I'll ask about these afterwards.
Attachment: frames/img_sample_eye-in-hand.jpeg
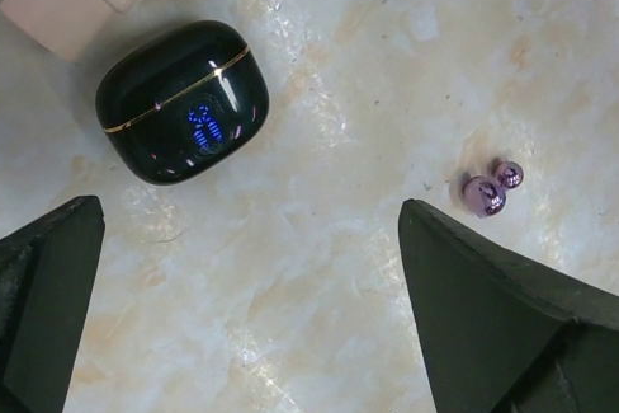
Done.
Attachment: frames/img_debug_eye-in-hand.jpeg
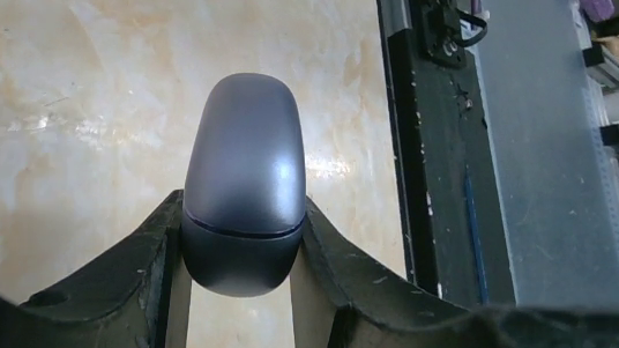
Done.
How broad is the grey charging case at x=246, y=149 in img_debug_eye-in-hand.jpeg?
Close to 2.7 cm.
